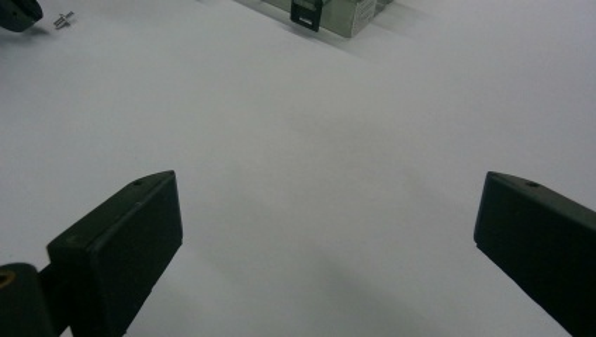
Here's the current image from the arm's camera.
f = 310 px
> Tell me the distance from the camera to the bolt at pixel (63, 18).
0.263 m
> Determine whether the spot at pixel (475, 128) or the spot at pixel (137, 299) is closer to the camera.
The spot at pixel (137, 299)
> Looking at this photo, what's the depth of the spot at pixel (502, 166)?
0.185 m
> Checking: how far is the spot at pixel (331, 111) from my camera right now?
0.208 m
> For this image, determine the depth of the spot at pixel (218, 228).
0.165 m
